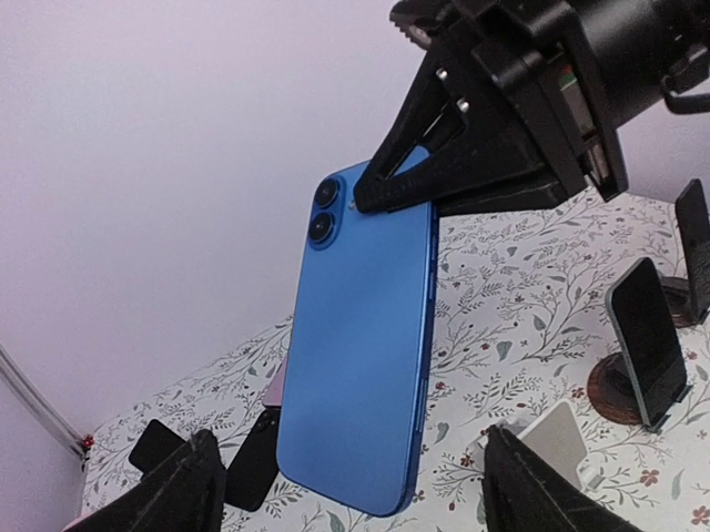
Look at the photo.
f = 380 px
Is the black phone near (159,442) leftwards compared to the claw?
Yes
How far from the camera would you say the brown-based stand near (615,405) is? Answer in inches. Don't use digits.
Eleven inches
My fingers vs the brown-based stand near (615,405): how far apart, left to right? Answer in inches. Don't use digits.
Right: ten inches
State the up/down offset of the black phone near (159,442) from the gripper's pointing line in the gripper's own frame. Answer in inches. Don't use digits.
Down: eleven inches
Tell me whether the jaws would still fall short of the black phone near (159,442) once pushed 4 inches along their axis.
Yes
